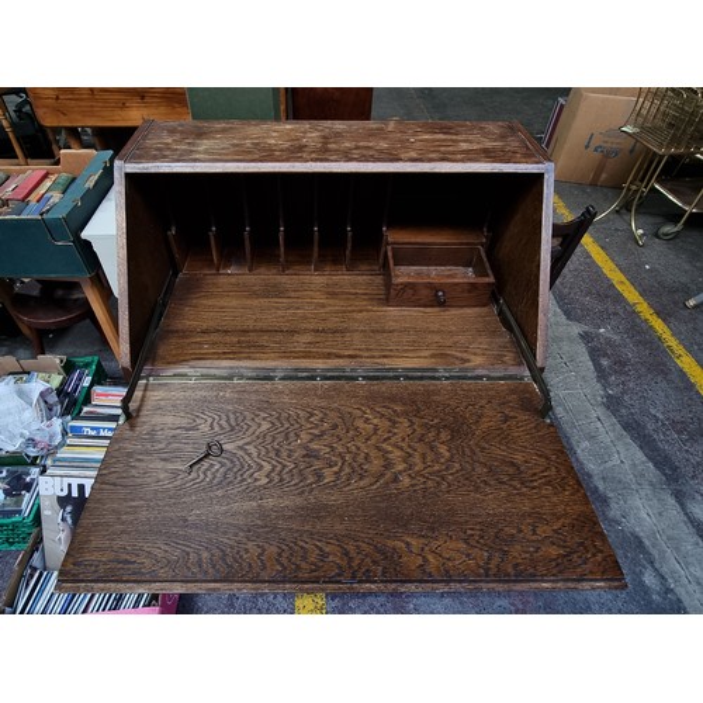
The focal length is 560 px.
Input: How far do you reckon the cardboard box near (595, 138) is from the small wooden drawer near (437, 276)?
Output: 62.4 inches.
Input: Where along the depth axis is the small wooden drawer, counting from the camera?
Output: 40.5 inches.
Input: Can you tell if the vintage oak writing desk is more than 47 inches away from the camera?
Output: No.
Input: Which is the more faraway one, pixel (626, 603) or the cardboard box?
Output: The cardboard box.
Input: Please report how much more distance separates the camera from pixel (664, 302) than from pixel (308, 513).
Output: 39.3 inches.
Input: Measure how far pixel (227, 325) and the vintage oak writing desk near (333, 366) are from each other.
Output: 8.2 inches.
